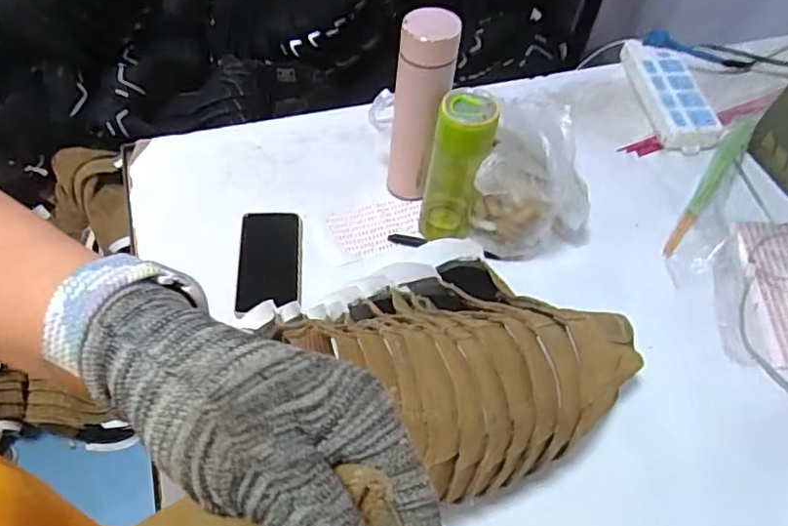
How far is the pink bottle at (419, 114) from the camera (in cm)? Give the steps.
Edges: (434, 7), (406, 200)
Physical span ≈ 23.8 cm
Span in the image = √((434 - 406)² + (200 - 7)²) = 195 px
Focal length ≈ 610 px
Depth = focal length × physical span / span in the image = 610 × 23.8 / 195 = 74.5 cm
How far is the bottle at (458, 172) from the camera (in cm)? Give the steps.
Edges: (473, 90), (446, 238)
Physical span ≈ 17.9 cm
Span in the image = √((473 - 446)² + (238 - 90)²) = 150 px
Depth = focal length × physical span / span in the image = 610 × 17.9 / 150 = 72.8 cm
